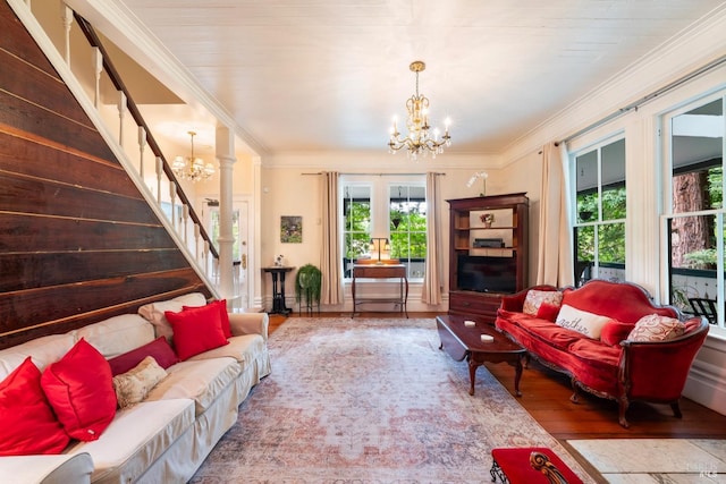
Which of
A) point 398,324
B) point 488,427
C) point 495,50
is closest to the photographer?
point 488,427

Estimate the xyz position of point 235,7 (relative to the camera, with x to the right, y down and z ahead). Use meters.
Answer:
(-0.89, -1.63, 2.04)

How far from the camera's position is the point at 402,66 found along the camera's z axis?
2686 millimetres

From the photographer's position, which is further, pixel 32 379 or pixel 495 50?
pixel 495 50

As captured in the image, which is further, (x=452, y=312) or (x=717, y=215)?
(x=452, y=312)

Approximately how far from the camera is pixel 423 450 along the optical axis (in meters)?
1.84

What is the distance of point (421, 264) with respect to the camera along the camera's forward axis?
18.3 ft

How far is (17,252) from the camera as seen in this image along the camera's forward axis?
1572mm

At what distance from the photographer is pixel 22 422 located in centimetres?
120

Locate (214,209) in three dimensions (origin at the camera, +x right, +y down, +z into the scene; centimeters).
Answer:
(-279, -62, 554)

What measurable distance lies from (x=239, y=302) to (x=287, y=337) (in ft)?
2.60

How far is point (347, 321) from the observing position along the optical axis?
15.7 ft

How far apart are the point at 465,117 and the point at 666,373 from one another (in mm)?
3200

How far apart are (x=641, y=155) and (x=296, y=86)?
345cm

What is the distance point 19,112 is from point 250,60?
5.35ft

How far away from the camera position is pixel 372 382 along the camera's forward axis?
2719mm

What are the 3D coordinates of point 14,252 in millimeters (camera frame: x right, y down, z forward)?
(-1849, 54, 1559)

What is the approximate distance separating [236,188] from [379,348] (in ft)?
12.6

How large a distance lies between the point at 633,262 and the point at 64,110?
4.76 metres

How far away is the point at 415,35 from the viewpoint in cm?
230

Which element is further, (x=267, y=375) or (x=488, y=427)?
(x=267, y=375)

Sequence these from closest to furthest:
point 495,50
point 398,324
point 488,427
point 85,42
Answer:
point 488,427 → point 495,50 → point 85,42 → point 398,324

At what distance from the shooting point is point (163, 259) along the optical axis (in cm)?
270
